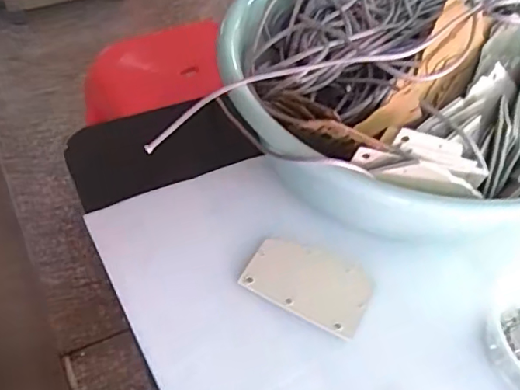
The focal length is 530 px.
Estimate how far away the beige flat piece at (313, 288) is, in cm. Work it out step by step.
Opposite edges: (254, 253), (366, 309)
Physical size ≈ 8.7 cm
Apparent size = √((366 - 254)² + (309 - 253)²) = 125 px
Distance = focal length × physical size / apparent size = 530 × 8.7 / 125 = 36.9 cm
